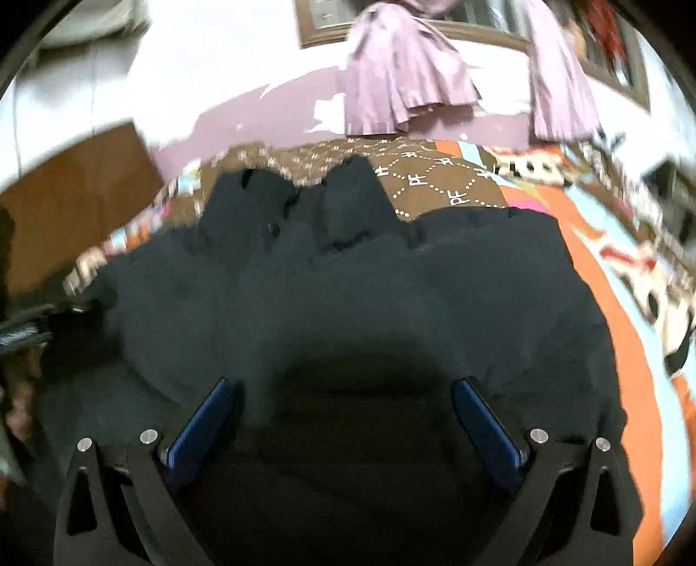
**For this image, determine the depth of the point at (363,179). Use meters.**
0.238 m

**Estimate the distance from the camera to the point at (155,281). Use meters.**
0.214 m

**From where this photo was taken, how far away is the point at (212,415) in meters?**
0.090 m

